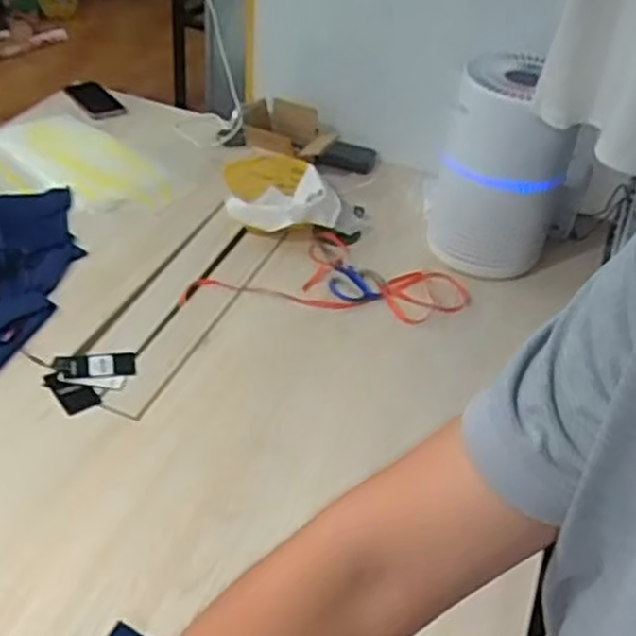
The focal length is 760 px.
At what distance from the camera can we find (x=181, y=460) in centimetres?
93.4

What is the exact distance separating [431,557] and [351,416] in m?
0.638

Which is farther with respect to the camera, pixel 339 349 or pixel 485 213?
pixel 485 213

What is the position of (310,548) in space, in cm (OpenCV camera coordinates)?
(-0.4, 12.5, 40.5)

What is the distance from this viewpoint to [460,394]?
41.84 inches

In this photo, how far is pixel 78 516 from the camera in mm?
853

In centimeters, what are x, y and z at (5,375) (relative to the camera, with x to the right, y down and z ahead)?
(-42.5, 7.8, 102.2)

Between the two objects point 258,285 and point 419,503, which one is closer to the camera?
point 419,503

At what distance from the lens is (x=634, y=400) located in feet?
1.018

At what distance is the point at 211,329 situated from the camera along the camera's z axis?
112.0 centimetres

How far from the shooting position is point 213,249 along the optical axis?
50.43 inches

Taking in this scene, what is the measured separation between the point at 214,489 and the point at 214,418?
0.112 metres

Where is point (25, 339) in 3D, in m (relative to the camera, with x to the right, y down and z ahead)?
(-0.417, 0.031, 1.074)

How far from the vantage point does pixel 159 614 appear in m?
0.766

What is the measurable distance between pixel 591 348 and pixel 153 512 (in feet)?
2.160

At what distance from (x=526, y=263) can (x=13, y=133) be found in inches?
39.52

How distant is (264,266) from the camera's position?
1258 millimetres

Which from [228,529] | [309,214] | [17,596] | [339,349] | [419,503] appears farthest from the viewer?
[309,214]

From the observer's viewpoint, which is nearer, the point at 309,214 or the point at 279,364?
the point at 279,364

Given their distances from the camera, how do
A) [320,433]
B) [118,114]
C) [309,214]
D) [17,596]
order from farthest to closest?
[118,114], [309,214], [320,433], [17,596]

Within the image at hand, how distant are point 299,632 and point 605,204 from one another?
115.5 cm

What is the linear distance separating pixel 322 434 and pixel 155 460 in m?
0.220

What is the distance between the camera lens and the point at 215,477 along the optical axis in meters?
0.920
